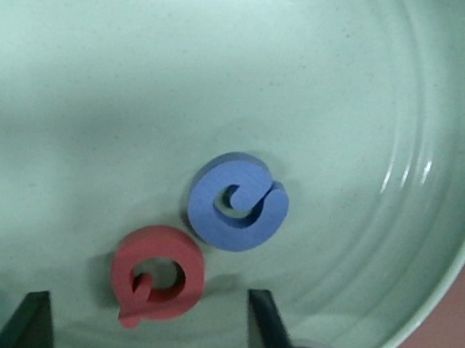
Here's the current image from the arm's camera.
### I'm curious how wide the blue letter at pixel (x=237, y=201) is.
~31 millimetres

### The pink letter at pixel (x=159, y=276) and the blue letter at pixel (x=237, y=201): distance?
~41 millimetres

